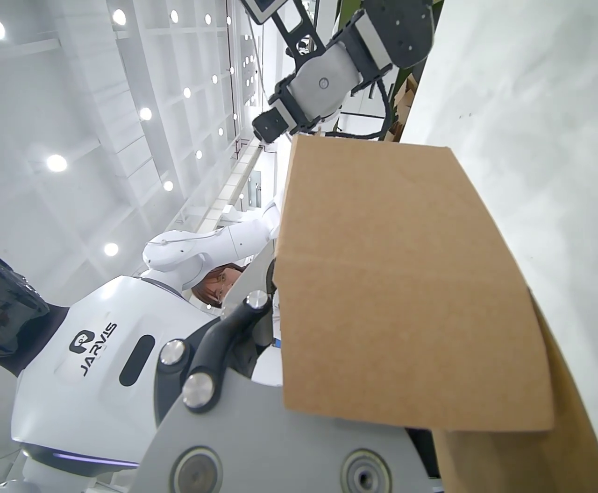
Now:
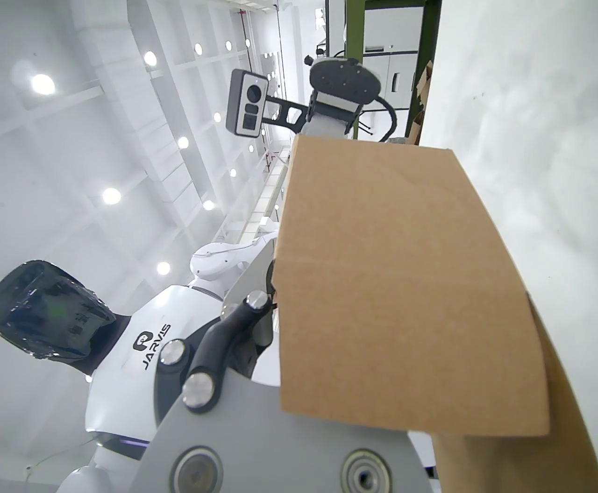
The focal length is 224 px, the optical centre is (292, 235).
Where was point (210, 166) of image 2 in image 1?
[173, 144]
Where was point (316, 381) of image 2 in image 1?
moved
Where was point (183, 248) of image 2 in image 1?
[135, 229]
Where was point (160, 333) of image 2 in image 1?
[104, 334]
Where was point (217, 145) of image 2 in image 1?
[183, 122]
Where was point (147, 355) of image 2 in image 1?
[87, 359]
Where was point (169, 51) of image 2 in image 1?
[141, 13]
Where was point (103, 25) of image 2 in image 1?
out of view
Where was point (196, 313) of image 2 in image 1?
[150, 312]
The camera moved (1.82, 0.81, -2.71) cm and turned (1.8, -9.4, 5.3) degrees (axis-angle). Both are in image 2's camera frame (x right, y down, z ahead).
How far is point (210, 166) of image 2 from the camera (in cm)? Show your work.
Match in image 1: (173, 144)
Lens distortion: small
With the camera's turn undone = (173, 144) rotated by (-1.8, 9.4, -5.3) degrees = (211, 167)
Shift in x = 211 - 210 = 1 px, too small to triangulate
Depth by eye ≈ 490.7 cm
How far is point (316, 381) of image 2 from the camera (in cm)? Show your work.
Match in image 1: it moved, so can't triangulate
Depth by eye ≈ 5.3 cm
